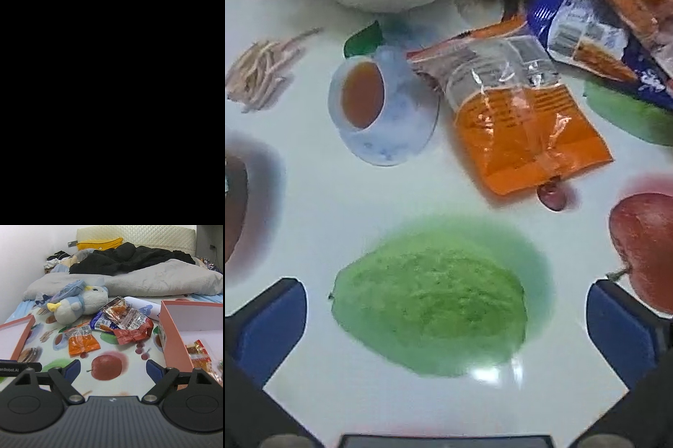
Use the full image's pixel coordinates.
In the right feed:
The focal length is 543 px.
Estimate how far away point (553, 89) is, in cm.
32.9
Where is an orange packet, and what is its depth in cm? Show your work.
Location: (525, 121)
Edges: (474, 38), (550, 181)
Size in the image = sqrt((550 - 474)^2 + (181 - 38)^2) = 162 px
True size ≈ 10.0 cm
Depth = focal length * true size / size in the image = 543 * 10.0 / 162 = 33.5 cm
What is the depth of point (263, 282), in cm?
23.9
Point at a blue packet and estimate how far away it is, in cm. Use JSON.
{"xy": [583, 35], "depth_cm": 36.8}
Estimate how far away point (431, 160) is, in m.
0.304
